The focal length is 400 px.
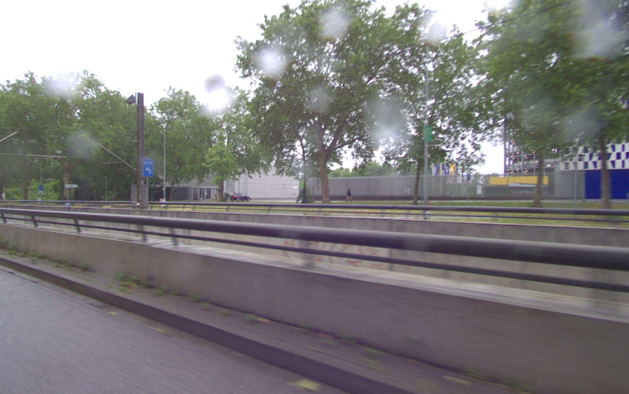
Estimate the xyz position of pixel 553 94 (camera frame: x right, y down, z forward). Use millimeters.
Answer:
(11444, -4811, 19696)

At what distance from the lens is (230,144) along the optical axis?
52233 mm

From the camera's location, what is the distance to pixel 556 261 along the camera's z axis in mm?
9515

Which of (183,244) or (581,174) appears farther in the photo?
(581,174)

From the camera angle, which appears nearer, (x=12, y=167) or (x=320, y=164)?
(x=320, y=164)

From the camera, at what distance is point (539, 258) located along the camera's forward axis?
9722 mm

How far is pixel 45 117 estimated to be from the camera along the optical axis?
5312cm

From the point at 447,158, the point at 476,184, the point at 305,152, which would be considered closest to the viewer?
the point at 447,158

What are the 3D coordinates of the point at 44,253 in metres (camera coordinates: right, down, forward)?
(-5.75, 1.17, 8.11)

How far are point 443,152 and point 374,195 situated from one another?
1792cm

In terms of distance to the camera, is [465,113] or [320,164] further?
[320,164]

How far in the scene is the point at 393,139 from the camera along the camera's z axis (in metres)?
43.1

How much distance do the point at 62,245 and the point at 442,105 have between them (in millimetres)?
36775

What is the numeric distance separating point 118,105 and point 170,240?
4984 centimetres

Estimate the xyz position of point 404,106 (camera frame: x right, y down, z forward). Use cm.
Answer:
(844, -830, 3799)

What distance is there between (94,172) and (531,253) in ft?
240

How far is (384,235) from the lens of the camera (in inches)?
473

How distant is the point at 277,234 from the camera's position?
14.6 meters

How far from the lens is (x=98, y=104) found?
59.6 metres

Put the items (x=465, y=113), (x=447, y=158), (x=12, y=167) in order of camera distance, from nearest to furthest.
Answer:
(x=465, y=113), (x=447, y=158), (x=12, y=167)

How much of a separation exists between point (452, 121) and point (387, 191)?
1648 cm

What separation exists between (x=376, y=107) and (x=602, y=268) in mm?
27839

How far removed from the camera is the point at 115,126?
5885 centimetres
